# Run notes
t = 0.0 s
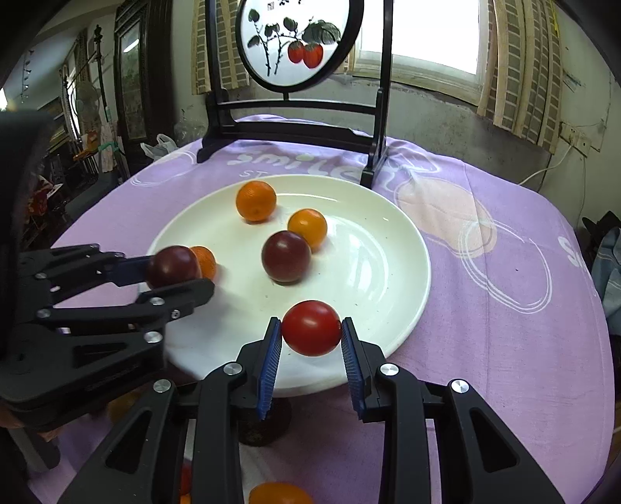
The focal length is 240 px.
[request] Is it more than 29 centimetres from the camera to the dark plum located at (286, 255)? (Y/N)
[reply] N
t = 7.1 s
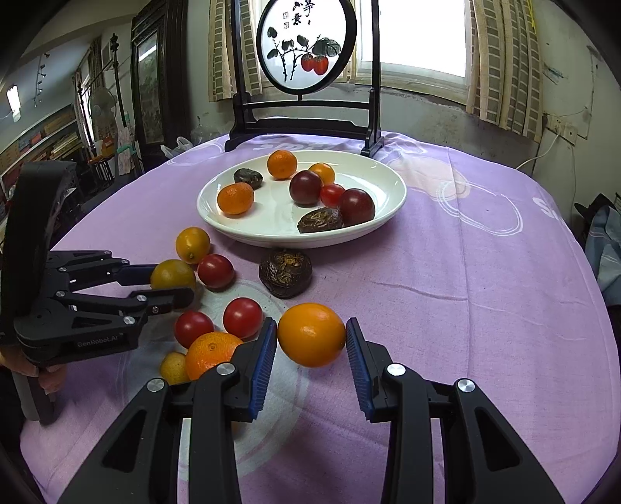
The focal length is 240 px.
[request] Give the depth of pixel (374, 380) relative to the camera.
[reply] 7.3 centimetres
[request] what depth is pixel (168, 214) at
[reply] 30.0 centimetres
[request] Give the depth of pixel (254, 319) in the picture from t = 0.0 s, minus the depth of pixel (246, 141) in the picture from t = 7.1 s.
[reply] -38.1 centimetres
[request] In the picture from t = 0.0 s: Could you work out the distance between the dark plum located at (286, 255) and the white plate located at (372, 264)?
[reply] 8.1 centimetres
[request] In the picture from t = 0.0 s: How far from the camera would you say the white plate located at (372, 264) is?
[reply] 21.2 centimetres
